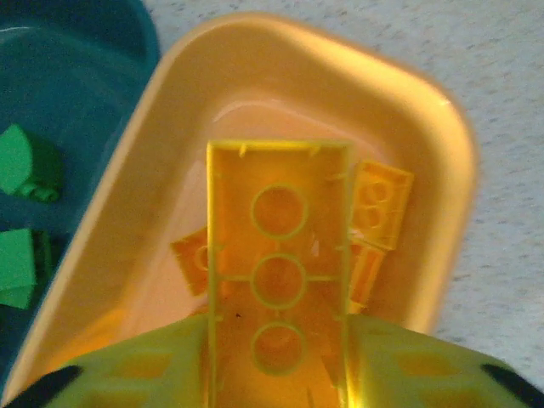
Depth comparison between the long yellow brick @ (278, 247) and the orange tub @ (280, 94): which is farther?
orange tub

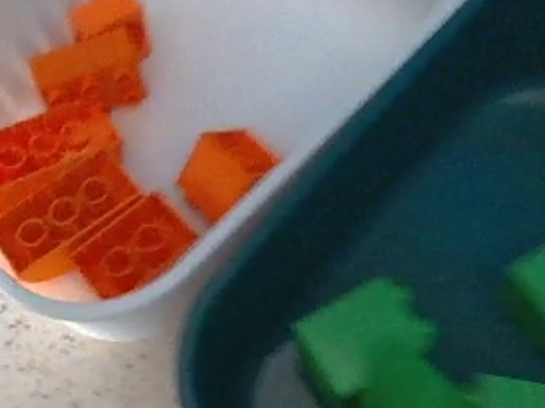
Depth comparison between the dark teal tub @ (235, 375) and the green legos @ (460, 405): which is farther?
dark teal tub

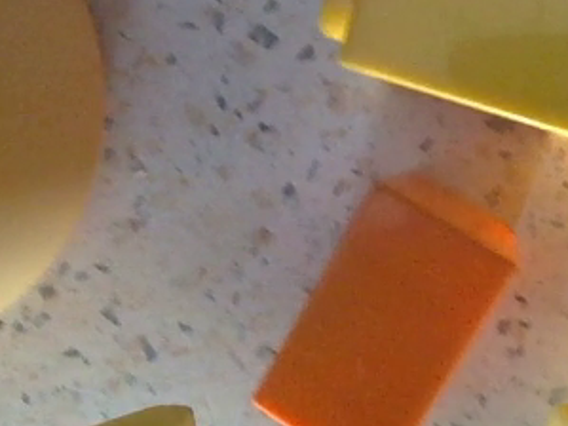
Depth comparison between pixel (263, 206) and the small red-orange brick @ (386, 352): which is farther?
pixel (263, 206)

